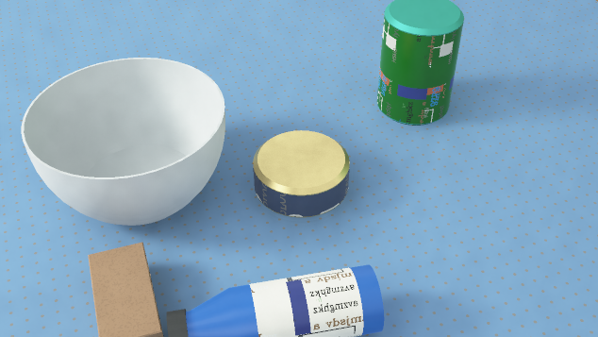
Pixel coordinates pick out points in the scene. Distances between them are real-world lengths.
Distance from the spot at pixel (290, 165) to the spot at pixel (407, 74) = 15.1 cm
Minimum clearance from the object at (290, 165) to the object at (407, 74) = 8.9 cm
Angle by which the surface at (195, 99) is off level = 78 degrees
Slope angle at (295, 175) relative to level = 0 degrees
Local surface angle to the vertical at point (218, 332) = 36 degrees
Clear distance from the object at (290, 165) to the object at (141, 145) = 3.0 cm
